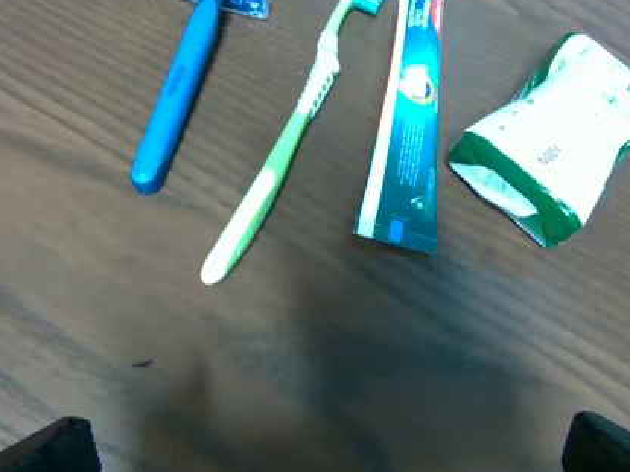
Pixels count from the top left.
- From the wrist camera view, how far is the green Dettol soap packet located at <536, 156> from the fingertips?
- 0.141 m
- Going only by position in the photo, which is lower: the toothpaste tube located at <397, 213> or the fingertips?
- The fingertips
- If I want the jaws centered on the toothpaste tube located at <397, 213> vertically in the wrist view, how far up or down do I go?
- Up by 0.006 m
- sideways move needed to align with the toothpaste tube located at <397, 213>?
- Right by 0.031 m
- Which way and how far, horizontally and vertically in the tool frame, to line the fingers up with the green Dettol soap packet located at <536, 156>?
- Right by 0.082 m, up by 0.028 m
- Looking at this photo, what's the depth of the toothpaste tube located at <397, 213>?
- 0.191 m
